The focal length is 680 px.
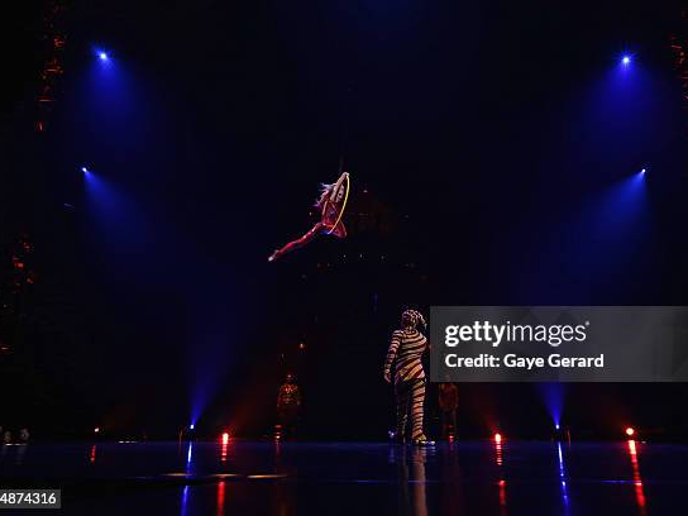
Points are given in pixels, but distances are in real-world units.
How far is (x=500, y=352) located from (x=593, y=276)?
99.6 inches

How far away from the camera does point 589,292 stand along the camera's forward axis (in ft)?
43.7

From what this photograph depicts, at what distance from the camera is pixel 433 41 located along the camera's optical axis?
12347 millimetres

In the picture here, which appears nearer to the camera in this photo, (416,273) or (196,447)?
(196,447)

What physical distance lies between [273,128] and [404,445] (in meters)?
6.66

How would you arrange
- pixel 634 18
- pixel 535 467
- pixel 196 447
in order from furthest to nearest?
pixel 634 18, pixel 196 447, pixel 535 467

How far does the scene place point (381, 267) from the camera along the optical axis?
44.2 ft

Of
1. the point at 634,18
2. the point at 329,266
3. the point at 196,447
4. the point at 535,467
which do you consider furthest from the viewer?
the point at 329,266

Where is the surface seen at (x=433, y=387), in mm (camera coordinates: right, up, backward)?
(1710, -2486, -13064)

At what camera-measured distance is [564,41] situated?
12.0 metres

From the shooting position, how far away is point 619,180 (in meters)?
13.3

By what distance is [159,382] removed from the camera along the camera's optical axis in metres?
13.2

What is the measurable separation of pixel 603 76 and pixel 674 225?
10.4 ft

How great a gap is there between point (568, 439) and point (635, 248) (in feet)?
13.2

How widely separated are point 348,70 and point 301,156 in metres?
1.90

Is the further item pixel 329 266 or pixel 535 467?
pixel 329 266

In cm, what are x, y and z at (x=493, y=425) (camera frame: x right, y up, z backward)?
(288, -322, -1306)

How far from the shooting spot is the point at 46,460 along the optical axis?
21.3 ft

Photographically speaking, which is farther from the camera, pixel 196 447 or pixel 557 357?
pixel 557 357

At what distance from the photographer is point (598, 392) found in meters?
12.9

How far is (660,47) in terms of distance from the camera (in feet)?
39.0

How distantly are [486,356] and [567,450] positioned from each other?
418cm

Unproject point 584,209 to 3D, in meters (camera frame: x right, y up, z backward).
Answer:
(4.83, 0.98, -13.57)
